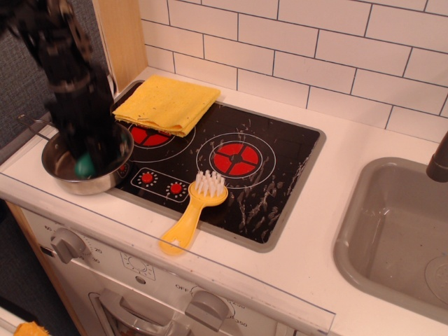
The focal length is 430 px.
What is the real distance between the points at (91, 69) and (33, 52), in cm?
5.3
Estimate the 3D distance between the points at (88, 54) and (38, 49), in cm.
4.6
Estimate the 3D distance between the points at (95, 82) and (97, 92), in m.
0.011
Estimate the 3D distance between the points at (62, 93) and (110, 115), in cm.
4.9
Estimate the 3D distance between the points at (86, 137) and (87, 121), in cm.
2.9
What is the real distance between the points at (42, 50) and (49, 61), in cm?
1.1
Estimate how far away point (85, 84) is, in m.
0.404
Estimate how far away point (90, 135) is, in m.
0.438
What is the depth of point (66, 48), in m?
0.370
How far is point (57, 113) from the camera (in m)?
0.436
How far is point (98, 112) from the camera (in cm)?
43.1
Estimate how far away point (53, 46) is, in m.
0.371
